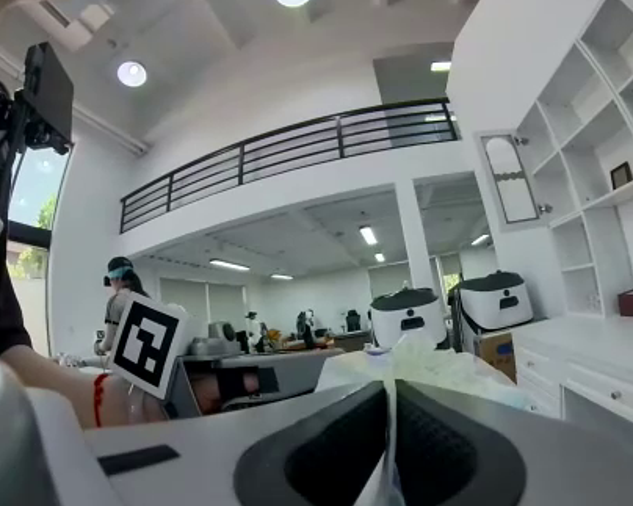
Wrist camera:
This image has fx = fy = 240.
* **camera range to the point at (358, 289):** 6.46 m
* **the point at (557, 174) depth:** 0.87 m
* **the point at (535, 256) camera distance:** 1.31 m
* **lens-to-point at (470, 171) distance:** 2.29 m
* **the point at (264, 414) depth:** 0.07 m
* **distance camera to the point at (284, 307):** 7.11 m
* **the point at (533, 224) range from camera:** 0.89 m
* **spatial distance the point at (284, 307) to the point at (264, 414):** 7.27 m
